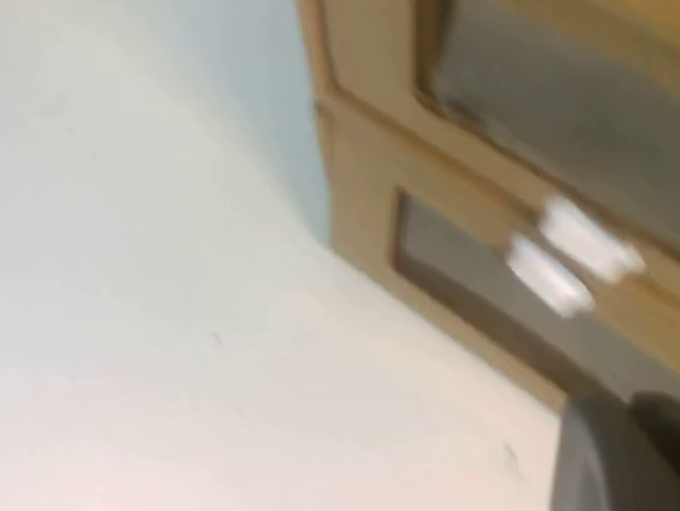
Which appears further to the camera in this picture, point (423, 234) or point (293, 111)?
point (293, 111)

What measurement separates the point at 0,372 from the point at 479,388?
0.299m

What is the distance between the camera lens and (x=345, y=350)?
516mm

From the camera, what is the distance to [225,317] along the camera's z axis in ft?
1.759

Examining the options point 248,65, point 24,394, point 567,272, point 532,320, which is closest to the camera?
point 567,272

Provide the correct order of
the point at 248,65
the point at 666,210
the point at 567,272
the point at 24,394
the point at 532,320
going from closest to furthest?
the point at 666,210 < the point at 567,272 < the point at 532,320 < the point at 24,394 < the point at 248,65

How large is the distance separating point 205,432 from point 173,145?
0.215m

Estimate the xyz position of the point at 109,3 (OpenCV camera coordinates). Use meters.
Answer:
(-0.182, -0.198, 0.679)

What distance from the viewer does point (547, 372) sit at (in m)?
0.459

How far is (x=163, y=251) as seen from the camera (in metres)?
0.564

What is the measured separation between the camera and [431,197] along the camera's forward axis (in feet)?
1.301

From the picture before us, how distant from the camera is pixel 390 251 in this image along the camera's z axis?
48.0cm

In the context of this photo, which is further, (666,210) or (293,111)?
(293,111)

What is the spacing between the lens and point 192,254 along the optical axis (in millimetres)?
561

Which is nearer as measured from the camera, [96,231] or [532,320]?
[532,320]

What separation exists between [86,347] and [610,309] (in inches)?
12.85

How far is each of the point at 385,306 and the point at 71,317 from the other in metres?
0.204

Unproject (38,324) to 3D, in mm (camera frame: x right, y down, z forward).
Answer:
(-197, 45, 548)

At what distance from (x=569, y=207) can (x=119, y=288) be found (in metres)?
0.323

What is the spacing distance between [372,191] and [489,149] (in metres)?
0.099

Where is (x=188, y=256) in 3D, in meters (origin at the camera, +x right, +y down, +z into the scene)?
(-0.100, 0.001, 0.560)

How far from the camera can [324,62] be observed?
1.222 ft

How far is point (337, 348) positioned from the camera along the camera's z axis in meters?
0.517
